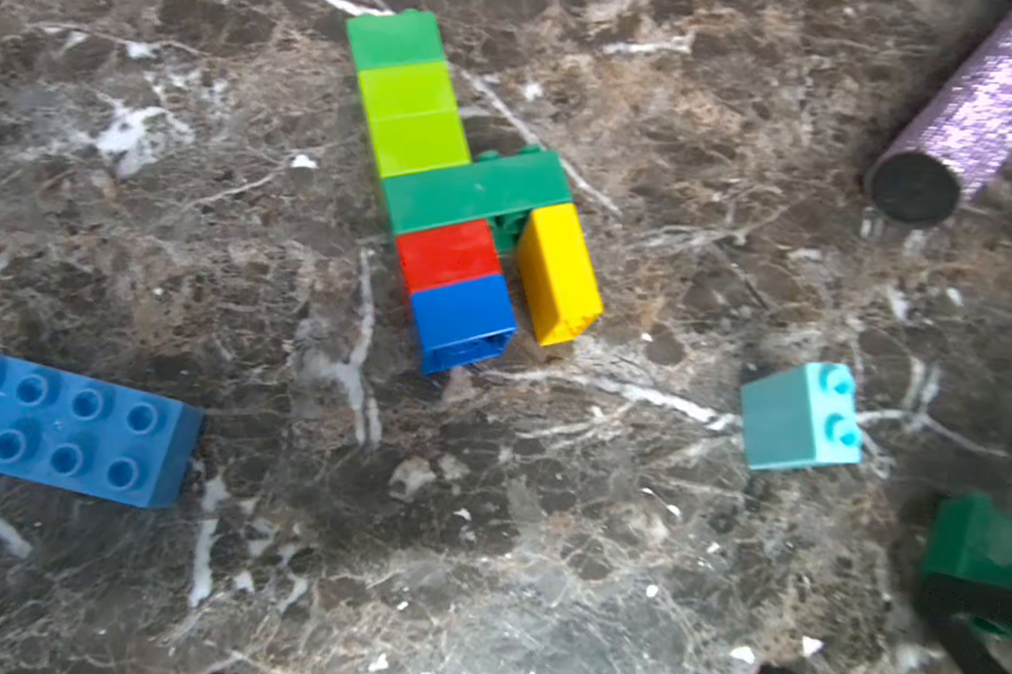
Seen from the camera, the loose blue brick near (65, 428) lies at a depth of 6.2 inches.
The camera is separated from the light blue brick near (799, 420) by 7.1 inches.
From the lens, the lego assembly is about 7.0 inches away.
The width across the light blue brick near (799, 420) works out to 1.5 inches.
